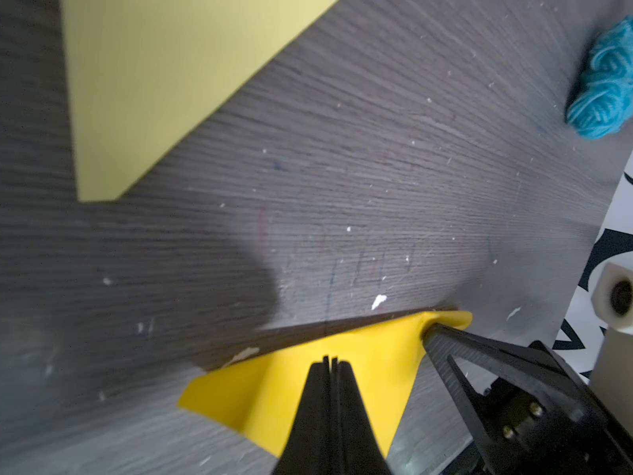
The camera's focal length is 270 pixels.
Question: What's the camera's distance to the paper at [382, 362] in cm? Round it.
Answer: ~16 centimeters

Question: How far away from the viewer does the point at [327, 315] sit in cm? Round it.
Answer: ~13 centimeters

Question: For this image, determine the depth of the point at [362, 34]. Use cm. Round it.
Answer: ~9 centimeters

